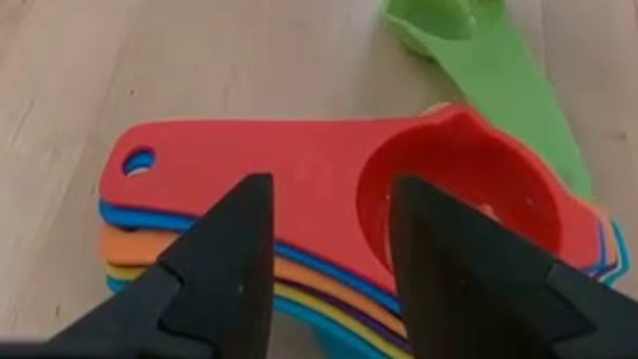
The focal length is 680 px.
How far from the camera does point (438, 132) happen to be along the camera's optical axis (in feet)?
0.67

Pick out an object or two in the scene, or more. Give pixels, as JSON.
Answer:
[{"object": "red cup", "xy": [453, 188]}]

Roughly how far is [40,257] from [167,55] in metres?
0.10

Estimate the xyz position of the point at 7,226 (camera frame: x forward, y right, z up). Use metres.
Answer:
(0.242, -0.114, -0.017)

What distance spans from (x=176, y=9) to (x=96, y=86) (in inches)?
2.15

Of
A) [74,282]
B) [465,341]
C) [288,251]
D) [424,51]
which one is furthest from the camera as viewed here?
[424,51]

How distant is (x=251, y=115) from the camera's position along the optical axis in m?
0.28

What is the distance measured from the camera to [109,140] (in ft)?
0.87

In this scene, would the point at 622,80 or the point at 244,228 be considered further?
the point at 622,80

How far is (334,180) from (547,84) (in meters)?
0.13

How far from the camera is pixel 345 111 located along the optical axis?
0.28 metres

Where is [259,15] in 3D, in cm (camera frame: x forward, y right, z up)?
(30.6, -2.8, 7.6)

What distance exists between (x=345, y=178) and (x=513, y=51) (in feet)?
0.44

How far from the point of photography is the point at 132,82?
280mm

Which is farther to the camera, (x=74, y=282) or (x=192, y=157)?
(x=74, y=282)

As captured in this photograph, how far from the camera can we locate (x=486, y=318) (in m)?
0.07

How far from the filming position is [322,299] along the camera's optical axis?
0.19 metres

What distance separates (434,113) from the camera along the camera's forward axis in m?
0.21
